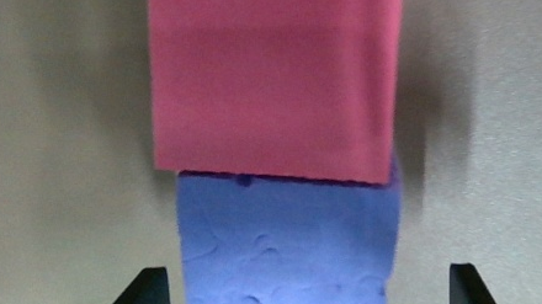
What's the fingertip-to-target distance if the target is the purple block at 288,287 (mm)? 36mm
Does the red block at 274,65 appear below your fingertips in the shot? no
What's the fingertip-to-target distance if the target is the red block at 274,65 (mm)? 85mm
